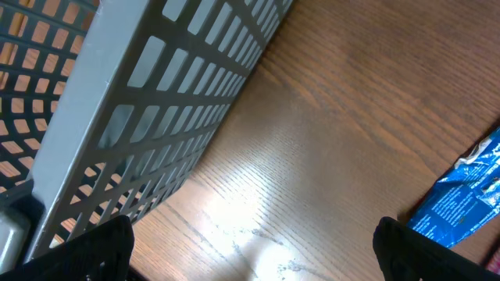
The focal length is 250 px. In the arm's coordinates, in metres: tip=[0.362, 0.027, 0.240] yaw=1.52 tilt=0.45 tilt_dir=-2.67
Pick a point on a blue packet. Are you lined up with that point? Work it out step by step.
Blue packet: pixel (461, 205)
Spot straight below the gripper: (294, 153)
Offset right in the image ≈ 0.184 m
Offset up in the image ≈ -0.047 m
Image right, in the arm's axes = (cos(yaw), sin(yaw)) = (cos(1.52), sin(1.52)) = (0.051, 0.999)
Image up, in the arm's axes = (-sin(yaw), cos(yaw)) = (-0.999, 0.051)
Move = offset right × image right + offset up × image up = 0.184 × (0.051, 0.999) + (-0.047) × (-0.999, 0.051) = (0.056, 0.181) m
Target = tip + move = (0.362, 0.027) + (0.056, 0.181) = (0.418, 0.208) m
Length of the move = √(0.056² + 0.181²) = 0.189 m
Lined up (within 0.02 m)? 0.189 ≥ 0.02, so no
